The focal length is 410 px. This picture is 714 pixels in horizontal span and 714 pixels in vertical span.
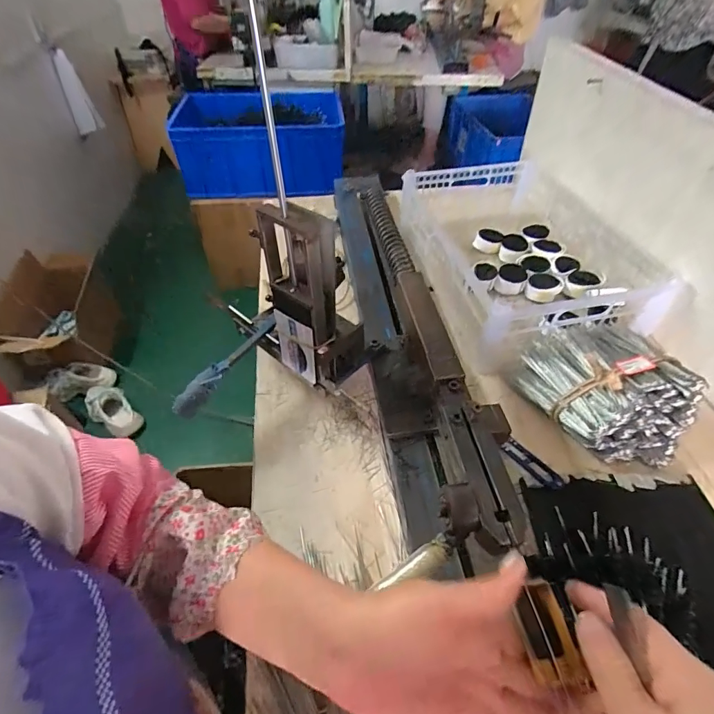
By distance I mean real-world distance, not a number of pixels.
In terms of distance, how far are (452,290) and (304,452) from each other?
0.322 metres

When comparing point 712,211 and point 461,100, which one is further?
point 461,100

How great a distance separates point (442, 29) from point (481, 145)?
0.449 meters

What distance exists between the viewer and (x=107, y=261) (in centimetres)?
166.4

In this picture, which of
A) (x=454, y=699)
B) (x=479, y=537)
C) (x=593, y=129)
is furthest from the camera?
(x=593, y=129)

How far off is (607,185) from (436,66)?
134.3 centimetres

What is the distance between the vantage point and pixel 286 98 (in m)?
1.570

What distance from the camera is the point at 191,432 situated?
1501 millimetres

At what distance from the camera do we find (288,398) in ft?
1.816

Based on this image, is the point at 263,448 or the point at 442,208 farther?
the point at 442,208

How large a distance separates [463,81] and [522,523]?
1588 millimetres

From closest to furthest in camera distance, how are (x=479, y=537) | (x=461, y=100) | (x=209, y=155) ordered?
(x=479, y=537) < (x=209, y=155) < (x=461, y=100)

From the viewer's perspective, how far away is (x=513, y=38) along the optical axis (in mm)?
1601

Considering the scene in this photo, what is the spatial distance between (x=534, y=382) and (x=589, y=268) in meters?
0.257

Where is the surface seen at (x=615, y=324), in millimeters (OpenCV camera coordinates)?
(355, -44, 560)

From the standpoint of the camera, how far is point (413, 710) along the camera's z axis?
230 millimetres

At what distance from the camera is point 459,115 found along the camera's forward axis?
6.366 feet

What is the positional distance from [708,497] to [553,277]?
36.0 centimetres

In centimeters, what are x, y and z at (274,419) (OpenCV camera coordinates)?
(-10.6, 8.1, 52.5)

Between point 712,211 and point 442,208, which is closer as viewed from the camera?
point 712,211

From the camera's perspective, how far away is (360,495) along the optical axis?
18.33 inches

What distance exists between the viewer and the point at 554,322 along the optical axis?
54.2 cm

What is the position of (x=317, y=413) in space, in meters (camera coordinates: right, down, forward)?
(-0.051, 0.074, 0.534)
